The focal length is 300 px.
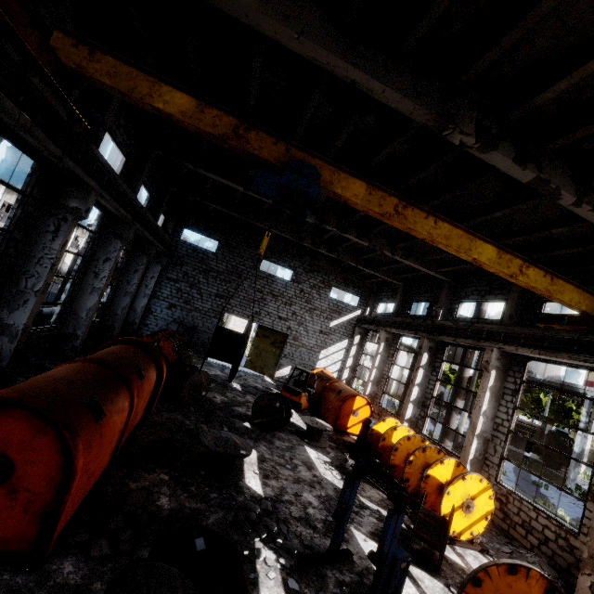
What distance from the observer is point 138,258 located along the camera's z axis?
17.5m

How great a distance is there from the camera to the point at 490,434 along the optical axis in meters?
12.5

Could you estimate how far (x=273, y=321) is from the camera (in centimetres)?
2417

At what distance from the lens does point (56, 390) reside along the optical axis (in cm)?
505

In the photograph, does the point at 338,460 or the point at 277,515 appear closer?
the point at 277,515

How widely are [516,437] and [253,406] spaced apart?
1340 inches

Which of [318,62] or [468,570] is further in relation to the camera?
[468,570]

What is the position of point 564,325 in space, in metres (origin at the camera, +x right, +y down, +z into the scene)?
(9.35, 0.99, 10.37)

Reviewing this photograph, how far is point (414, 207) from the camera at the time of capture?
325 inches

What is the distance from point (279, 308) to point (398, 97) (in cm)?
1882

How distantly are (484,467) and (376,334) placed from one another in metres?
33.9

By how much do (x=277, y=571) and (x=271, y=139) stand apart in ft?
30.5

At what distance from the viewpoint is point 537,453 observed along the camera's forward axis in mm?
31078

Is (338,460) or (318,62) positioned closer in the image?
(318,62)

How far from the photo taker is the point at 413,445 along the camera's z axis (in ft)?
38.0

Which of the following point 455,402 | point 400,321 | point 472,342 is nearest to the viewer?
point 472,342

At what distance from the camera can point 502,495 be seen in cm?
1130

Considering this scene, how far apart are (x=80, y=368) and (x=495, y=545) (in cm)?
1324

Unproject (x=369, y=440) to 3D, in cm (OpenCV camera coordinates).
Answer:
(321, 632, 1309)

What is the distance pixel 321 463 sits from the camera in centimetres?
1132

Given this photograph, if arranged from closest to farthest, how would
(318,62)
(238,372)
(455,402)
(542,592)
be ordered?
(542,592), (318,62), (455,402), (238,372)

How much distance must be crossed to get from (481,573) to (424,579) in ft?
8.12

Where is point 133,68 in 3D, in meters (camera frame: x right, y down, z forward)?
(-3.63, -5.07, 6.59)
